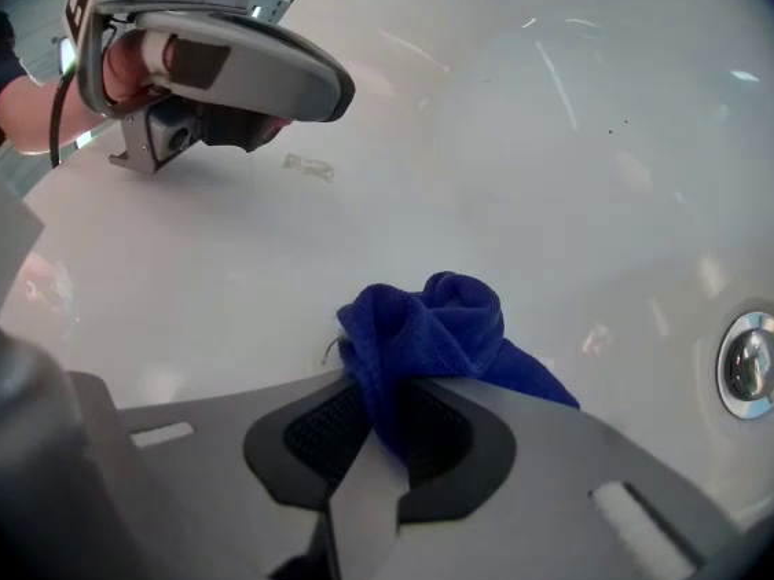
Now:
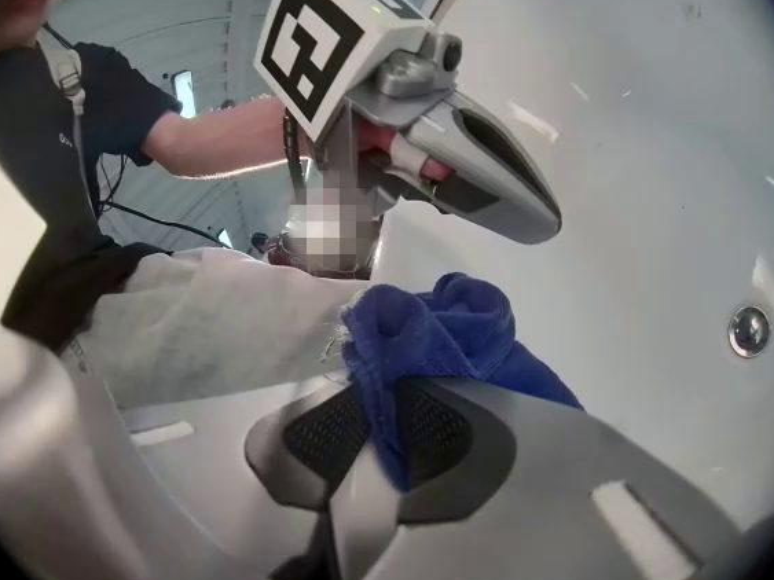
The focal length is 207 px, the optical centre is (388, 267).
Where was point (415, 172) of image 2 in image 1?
moved
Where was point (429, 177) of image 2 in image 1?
moved
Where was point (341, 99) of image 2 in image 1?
moved
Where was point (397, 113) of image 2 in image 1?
moved
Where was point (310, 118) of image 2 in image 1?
moved
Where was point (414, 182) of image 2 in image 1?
moved
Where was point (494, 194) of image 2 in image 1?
moved
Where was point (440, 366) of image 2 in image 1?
on the gripper
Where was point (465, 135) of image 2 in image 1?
moved
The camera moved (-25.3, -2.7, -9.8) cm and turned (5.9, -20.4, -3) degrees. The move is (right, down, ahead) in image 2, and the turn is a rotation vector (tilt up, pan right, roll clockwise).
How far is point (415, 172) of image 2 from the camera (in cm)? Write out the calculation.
In image 1: it moved, so can't triangulate
Depth by eye ≈ 11.2 cm
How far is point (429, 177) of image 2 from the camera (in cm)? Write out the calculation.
In image 1: it moved, so can't triangulate
Depth by eye ≈ 11.1 cm
